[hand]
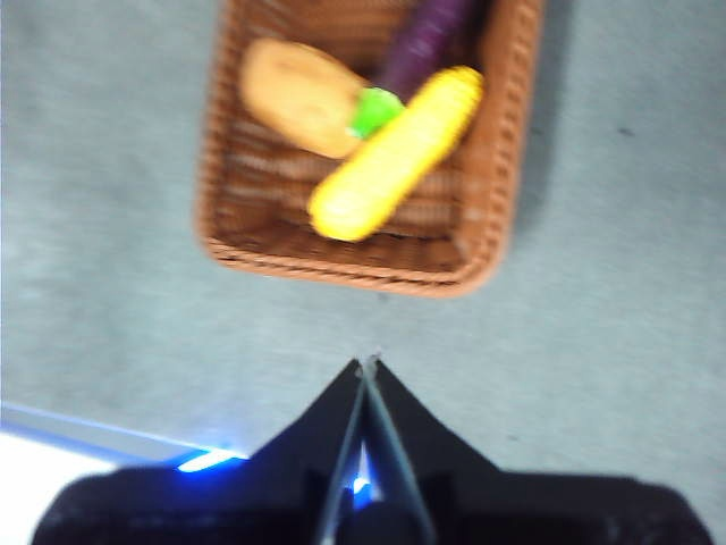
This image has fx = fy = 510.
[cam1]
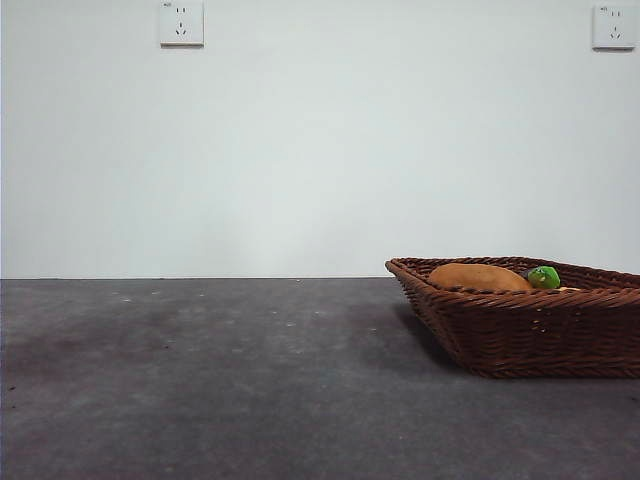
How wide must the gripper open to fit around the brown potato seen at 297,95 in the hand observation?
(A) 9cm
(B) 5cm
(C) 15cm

B

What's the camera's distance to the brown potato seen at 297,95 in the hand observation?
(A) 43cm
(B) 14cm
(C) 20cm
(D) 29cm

D

